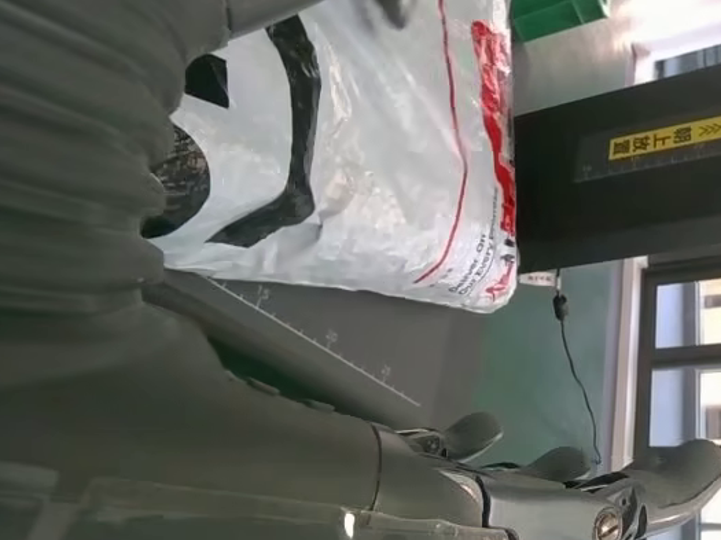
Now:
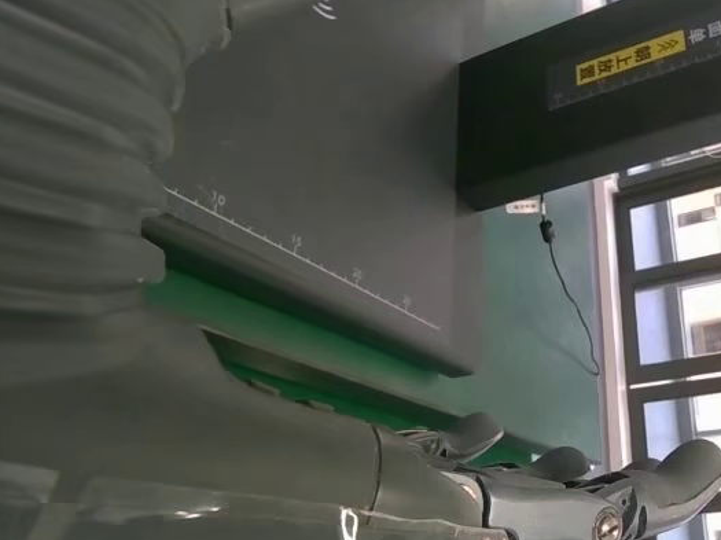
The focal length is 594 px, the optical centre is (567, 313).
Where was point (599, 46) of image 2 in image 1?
[638, 122]
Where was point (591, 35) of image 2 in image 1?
[631, 109]
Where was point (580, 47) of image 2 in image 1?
[617, 121]
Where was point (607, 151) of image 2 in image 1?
[630, 234]
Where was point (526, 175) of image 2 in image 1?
[542, 246]
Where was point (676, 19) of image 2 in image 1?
out of view
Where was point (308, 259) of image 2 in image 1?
[275, 314]
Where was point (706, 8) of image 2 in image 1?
out of view
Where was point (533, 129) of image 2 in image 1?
[556, 200]
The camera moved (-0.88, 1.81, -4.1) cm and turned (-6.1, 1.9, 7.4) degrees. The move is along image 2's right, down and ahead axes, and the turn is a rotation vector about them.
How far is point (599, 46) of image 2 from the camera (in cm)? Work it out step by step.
In image 1: (638, 122)
Lens distortion: small
With the camera's turn undone = (638, 122) rotated by (6.1, -1.9, -7.4) degrees = (590, 44)
Shift in x = 590 - 599 = -9 px, too small to triangulate
Depth ~ 45.2 cm
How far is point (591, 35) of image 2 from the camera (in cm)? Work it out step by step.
In image 1: (631, 109)
Lens distortion: small
With the camera's turn undone = (631, 109) rotated by (6.1, -1.9, -7.4) degrees = (581, 30)
Shift in x = 581 - 591 = -10 px
Pixels from centre = 581 - 567 = 14 px
Depth = (focal length * move right - pixels from centre * move ahead) / shift = (594 * (-0.88) - 14 * (-4.1)) / (-10) = (-522.72 - (-57.4)) / (-10) = -465.32 / (-10) = 46.5 cm
